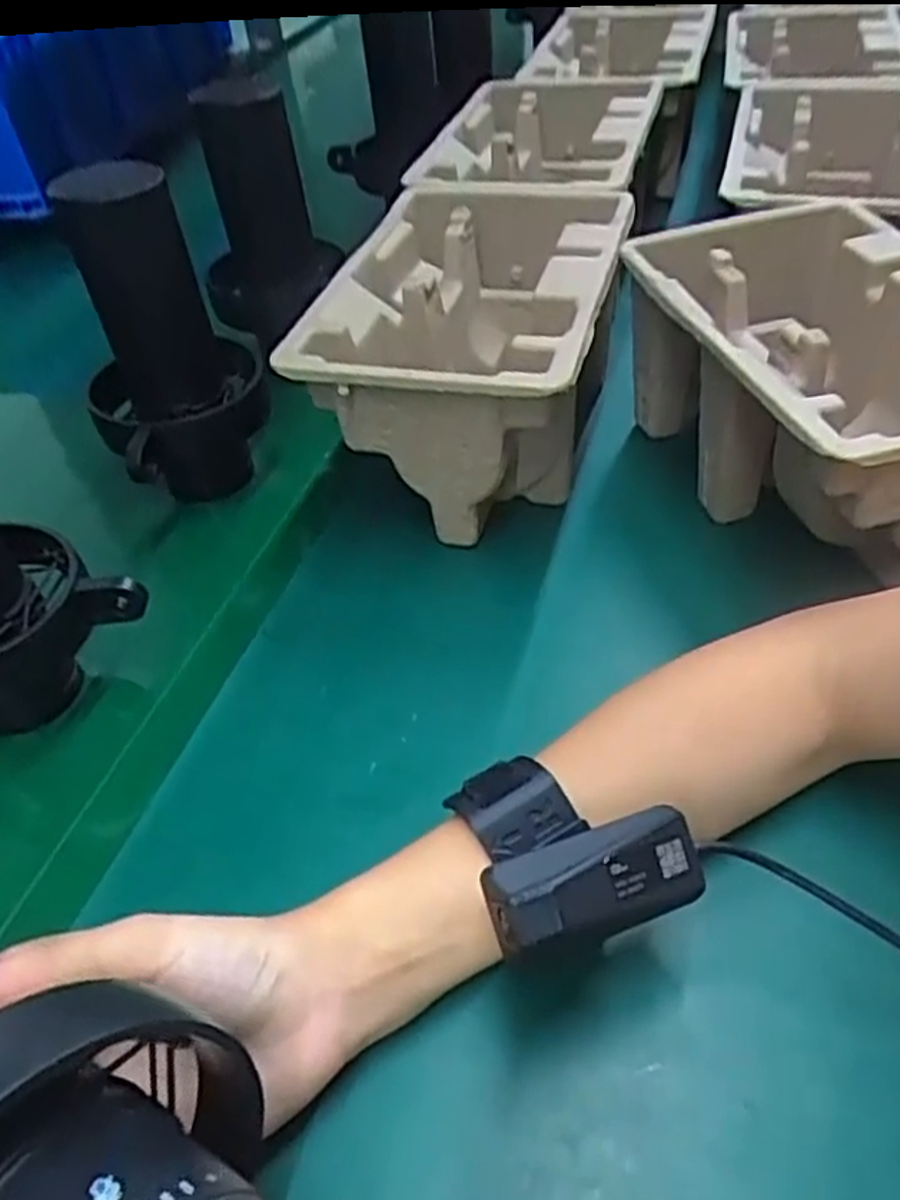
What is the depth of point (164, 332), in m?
0.443
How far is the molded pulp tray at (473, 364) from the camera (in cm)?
50.9
